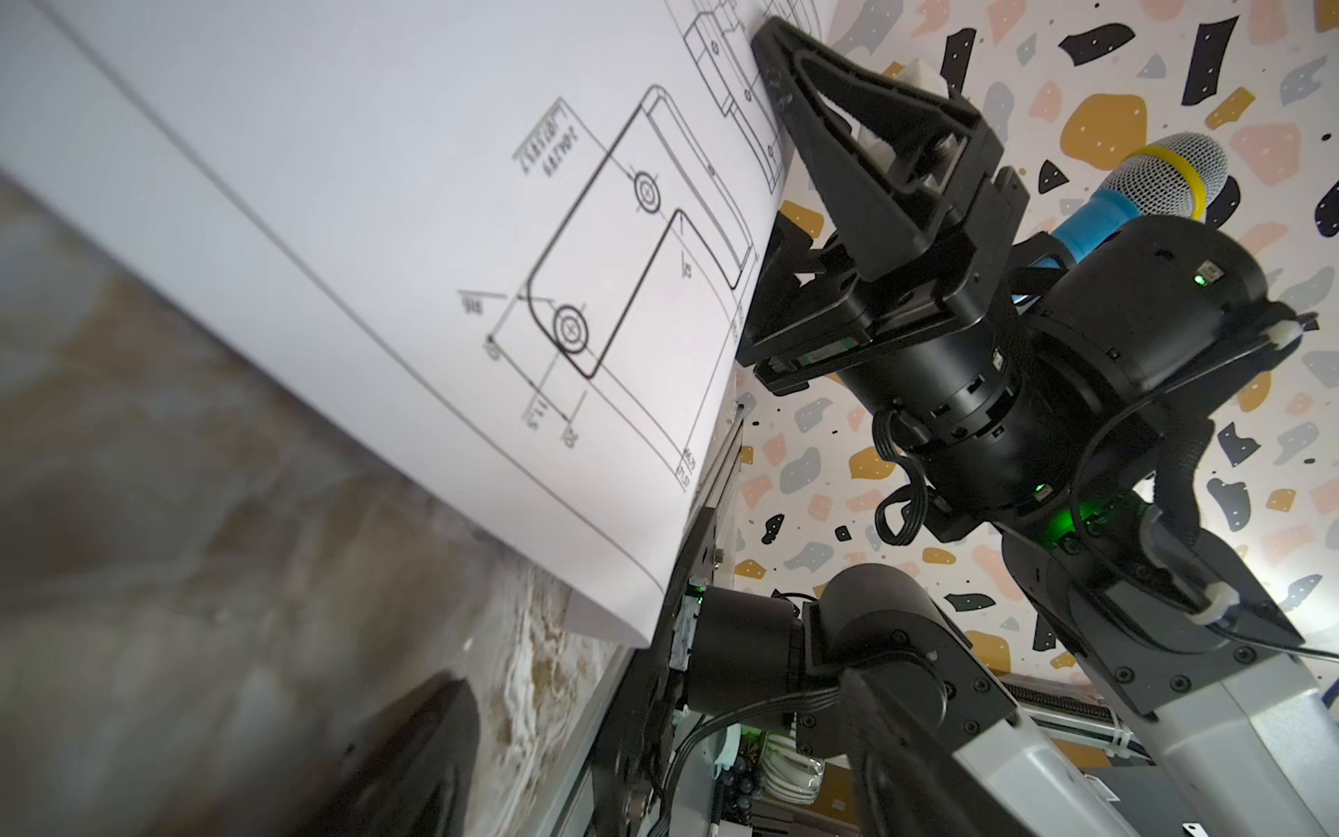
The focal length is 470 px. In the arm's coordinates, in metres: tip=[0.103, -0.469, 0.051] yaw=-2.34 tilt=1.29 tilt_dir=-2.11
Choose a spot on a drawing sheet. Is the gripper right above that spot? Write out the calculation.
Drawing sheet: at (363, 182)
Where the gripper would land: (494, 674)
Offset right in the picture ≈ -0.028 m
Offset up in the picture ≈ 0.086 m
Picture right, in the arm's axes = (cos(yaw), sin(yaw)) = (cos(-2.34), sin(-2.34)) = (-0.696, -0.718)
Picture up, in the arm's axes = (-sin(yaw), cos(yaw)) = (0.718, -0.696)
Move = offset right · picture right + offset up · picture up = -0.028 · (-0.696, -0.718) + 0.086 · (0.718, -0.696) = (0.081, -0.040) m
Target = tip + move = (0.103, -0.469) + (0.081, -0.040) = (0.184, -0.509) m
Length of the move = √(0.081² + (-0.040)²) = 0.090 m
Lined up (within 0.02 m)? 0.090 ≥ 0.02, so no
